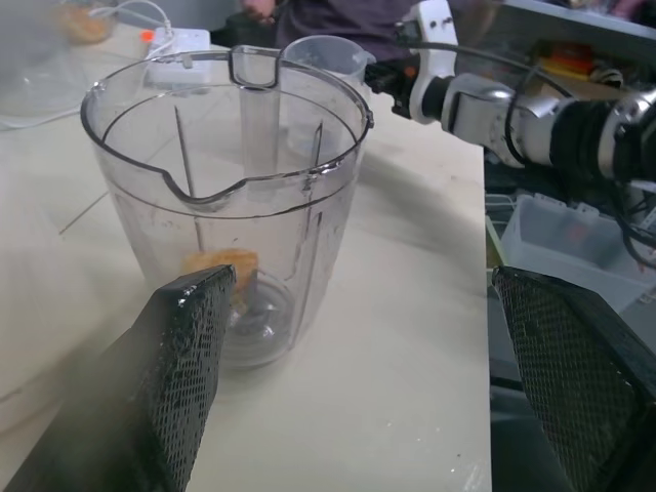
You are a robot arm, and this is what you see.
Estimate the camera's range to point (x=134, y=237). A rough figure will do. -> Approximately 17 cm.
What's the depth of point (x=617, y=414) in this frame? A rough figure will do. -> Approximately 6 cm.
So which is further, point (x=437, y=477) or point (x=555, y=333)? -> Point (x=437, y=477).
